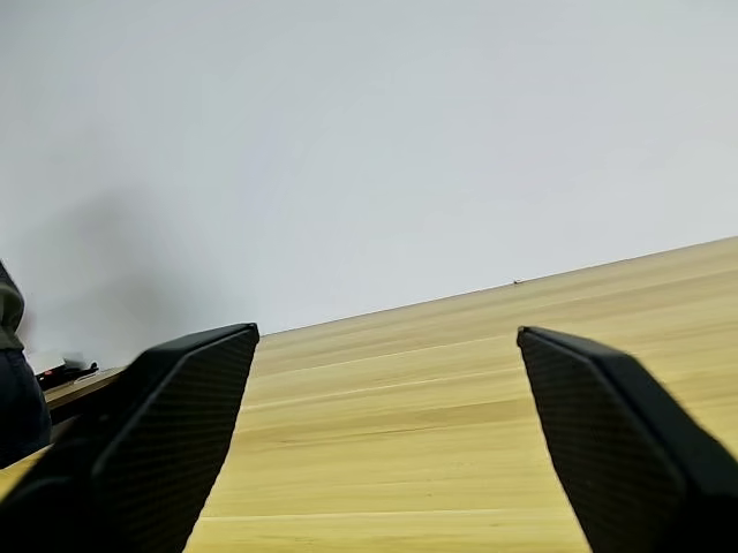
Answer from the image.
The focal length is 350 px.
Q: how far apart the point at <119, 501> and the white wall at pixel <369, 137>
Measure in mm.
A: Around 751mm, point to point.
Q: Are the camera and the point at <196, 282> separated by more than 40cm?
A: yes
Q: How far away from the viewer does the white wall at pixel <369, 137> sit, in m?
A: Somewhere near 0.709m.
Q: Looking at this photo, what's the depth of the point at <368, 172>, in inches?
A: Looks like 28.6in.
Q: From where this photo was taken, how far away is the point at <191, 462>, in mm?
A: I'd estimate 67mm.
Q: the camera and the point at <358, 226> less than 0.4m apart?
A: no
